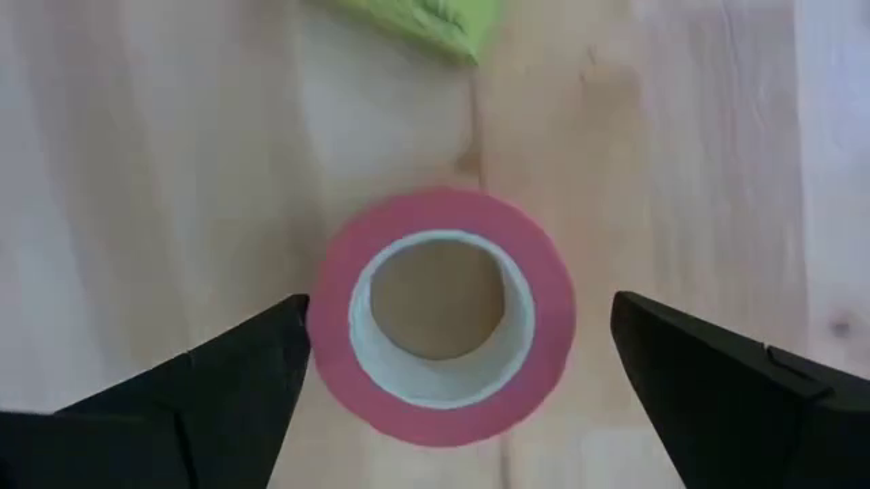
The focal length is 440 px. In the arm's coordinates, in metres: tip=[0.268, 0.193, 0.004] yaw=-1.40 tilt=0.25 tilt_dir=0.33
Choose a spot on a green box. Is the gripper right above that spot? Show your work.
Green box: pixel (449, 22)
Where the gripper would land: (471, 301)
Offset right in the picture ≈ -0.007 m
Offset up in the picture ≈ 0.072 m
Picture right, in the arm's axes = (cos(yaw), sin(yaw)) = (cos(-1.40), sin(-1.40)) = (0.170, -0.985)
Picture up, in the arm's axes = (-sin(yaw), cos(yaw)) = (0.985, 0.170)
Move = offset right * picture right + offset up * picture up = -0.007 * (0.170, -0.985) + 0.072 * (0.985, 0.170) = (0.070, 0.019) m
Goal = tip + move = (0.268, 0.193) + (0.070, 0.019) = (0.338, 0.212) m
Length of the move = sqrt(0.070^2 + 0.019^2) = 0.073 m
Lined up (within 0.02 m)? 0.073 >= 0.02, so no
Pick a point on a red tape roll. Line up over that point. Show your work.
Red tape roll: pixel (442, 402)
Where the gripper would land: (471, 301)
Offset right in the picture ≈ -0.007 m
Offset up in the picture ≈ -0.019 m
Picture right, in the arm's axes = (cos(yaw), sin(yaw)) = (cos(-1.40), sin(-1.40)) = (0.170, -0.985)
Picture up, in the arm's axes = (-sin(yaw), cos(yaw)) = (0.985, 0.170)
Move = offset right * picture right + offset up * picture up = -0.007 * (0.170, -0.985) + (-0.019) * (0.985, 0.170) = (-0.020, 0.004) m
Goal = tip + move = (0.268, 0.193) + (-0.020, 0.004) = (0.248, 0.197) m
Length of the move = sqrt((-0.020)^2 + 0.004^2) = 0.02040 m
Lined up before moving (within 0.02 m)? 0.02040 >= 0.02, so no
